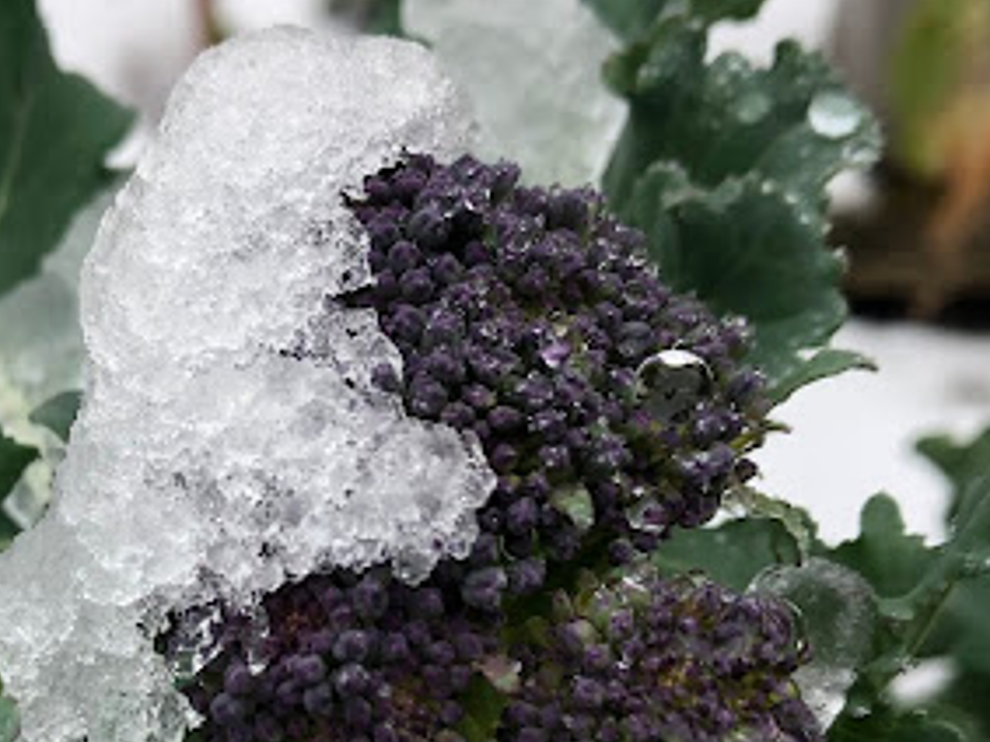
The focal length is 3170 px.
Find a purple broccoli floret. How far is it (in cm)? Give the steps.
Pixel: (554, 362)
Edges: (386, 169), (697, 523)
Apparent span = √((697 − 386)² + (523 − 169)²) = 471 px
Real span ≈ 5.2 cm
Distance = focal length × real span ÷ apparent span = 3170 × 5.2 ÷ 471 = 35.0 cm
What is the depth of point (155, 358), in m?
0.35
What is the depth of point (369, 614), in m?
0.34
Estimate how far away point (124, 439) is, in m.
0.35
